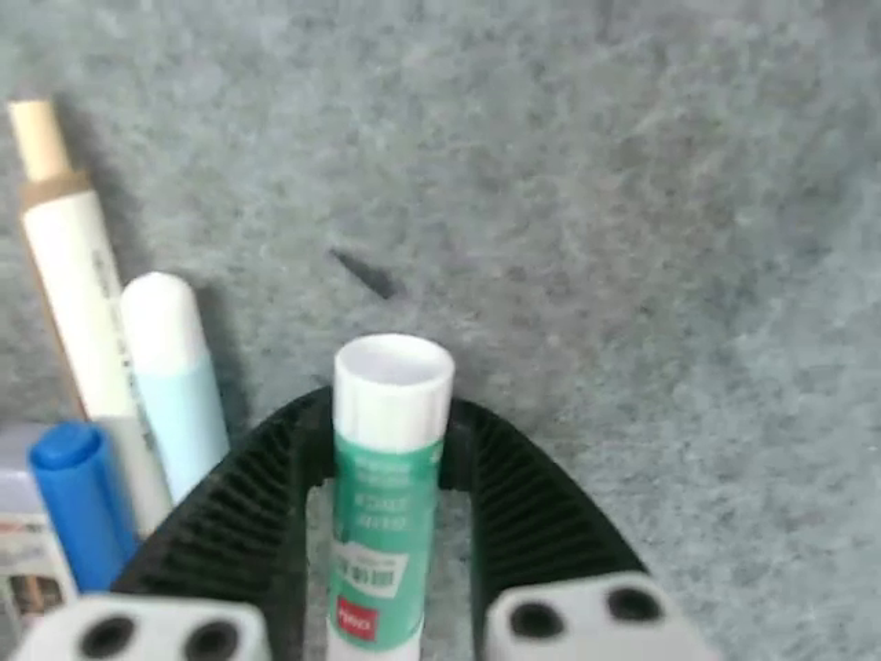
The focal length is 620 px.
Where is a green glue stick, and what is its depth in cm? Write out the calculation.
Location: (388, 495)
Edges: (334, 495), (436, 501)
Size in pixels = √((436 - 334)² + (501 - 495)²) = 102 px
Actual size ≈ 1.8 cm
Depth = focal length × actual size / size in pixels = 620 × 1.8 / 102 = 10.9 cm
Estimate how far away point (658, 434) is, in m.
0.12
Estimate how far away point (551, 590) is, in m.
0.08
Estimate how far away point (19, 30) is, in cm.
8.8
